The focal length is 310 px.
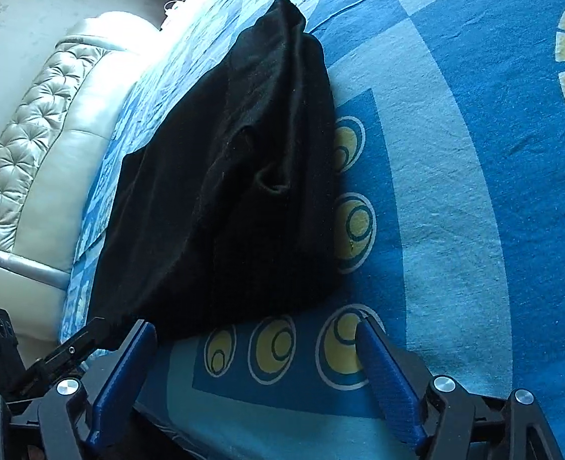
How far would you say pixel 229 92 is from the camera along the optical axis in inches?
5.97

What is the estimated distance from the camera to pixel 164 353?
21.8 centimetres

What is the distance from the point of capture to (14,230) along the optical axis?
823mm

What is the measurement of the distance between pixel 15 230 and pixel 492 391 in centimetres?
129.1

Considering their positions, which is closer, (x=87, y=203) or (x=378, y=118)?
(x=378, y=118)

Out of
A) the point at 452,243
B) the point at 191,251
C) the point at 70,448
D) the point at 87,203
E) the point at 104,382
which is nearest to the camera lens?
the point at 70,448

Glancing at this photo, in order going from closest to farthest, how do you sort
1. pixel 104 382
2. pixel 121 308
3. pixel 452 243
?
pixel 104 382
pixel 452 243
pixel 121 308

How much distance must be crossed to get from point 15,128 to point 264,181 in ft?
4.903

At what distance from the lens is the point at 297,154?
0.105m

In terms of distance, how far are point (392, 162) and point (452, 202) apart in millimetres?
35

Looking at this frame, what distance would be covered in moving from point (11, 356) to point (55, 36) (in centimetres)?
209.0

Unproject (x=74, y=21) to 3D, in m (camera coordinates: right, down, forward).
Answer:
(-1.352, -1.446, 1.371)

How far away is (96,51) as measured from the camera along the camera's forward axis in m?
1.214

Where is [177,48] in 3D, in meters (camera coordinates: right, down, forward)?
(-0.294, -0.532, 0.753)

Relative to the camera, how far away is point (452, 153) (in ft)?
0.343

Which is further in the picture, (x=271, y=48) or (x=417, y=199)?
(x=271, y=48)

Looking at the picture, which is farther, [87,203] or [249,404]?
[87,203]

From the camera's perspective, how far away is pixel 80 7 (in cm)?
141.5

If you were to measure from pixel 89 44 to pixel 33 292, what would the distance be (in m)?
1.312

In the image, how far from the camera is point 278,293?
0.408ft

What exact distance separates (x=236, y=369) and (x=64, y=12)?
2.460m

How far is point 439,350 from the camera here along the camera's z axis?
86 mm

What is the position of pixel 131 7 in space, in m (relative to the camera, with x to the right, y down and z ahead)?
(-1.081, -1.699, 1.667)
